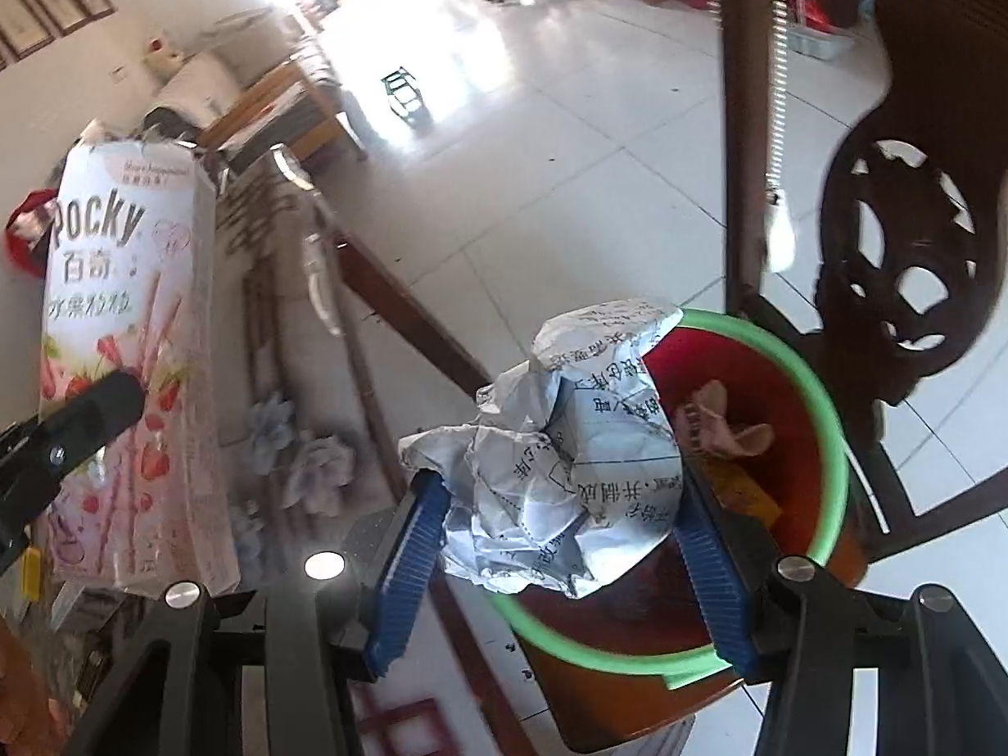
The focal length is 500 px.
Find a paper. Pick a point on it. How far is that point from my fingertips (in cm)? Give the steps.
Where the fingertips would meet: at (562, 484), depth ≈ 12.9 cm
Paper: at (563, 476), depth ≈ 10.1 cm
Forward = object depth − fingertip depth = 10.1 − 12.9 = -2.8 cm
Right of the fingertips ≈ 0.0 cm
Down from the fingertips ≈ -1.0 cm
Straight-line distance = √(forward² + right² + down²) = √((-2.8)² + 0.0² + (-1.0)²) = 3.0 cm
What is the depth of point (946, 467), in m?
0.762
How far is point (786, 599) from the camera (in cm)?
6.9
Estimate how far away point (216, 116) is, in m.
1.715
